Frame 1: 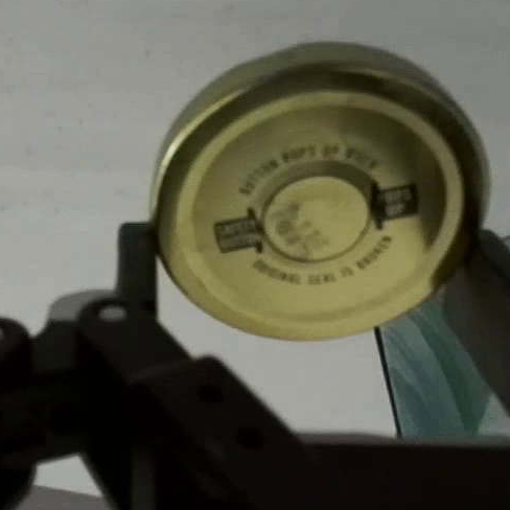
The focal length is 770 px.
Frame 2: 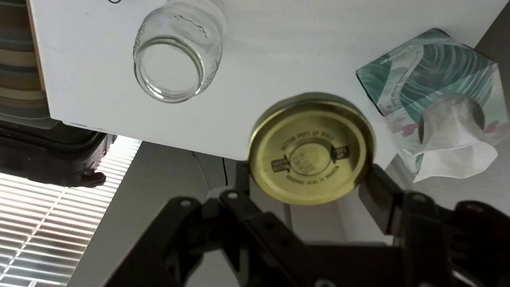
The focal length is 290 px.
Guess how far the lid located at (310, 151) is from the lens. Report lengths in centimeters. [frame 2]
Approx. 15 centimetres.
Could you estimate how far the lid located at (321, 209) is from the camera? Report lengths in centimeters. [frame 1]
Approx. 16 centimetres.
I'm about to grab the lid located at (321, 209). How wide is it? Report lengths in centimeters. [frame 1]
Approx. 7 centimetres.
